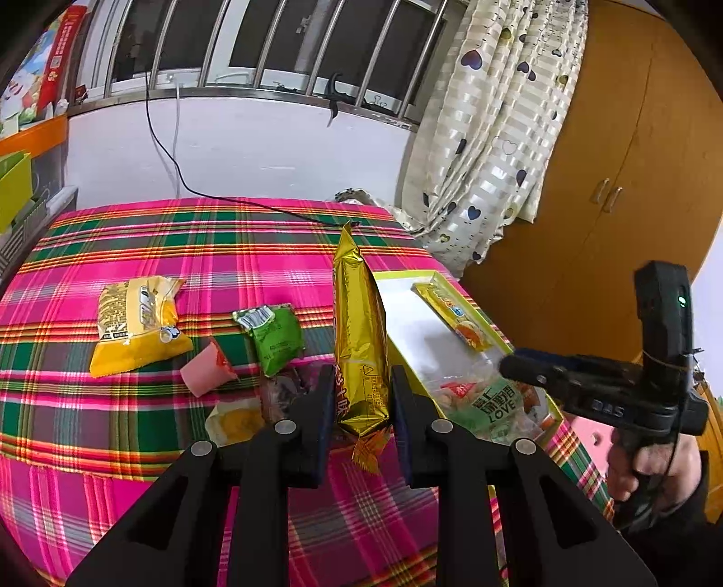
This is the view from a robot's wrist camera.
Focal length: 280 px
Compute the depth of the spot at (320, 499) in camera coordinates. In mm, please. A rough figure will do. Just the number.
166
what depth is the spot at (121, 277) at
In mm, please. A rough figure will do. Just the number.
251
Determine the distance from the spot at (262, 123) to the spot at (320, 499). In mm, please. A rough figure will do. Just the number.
751
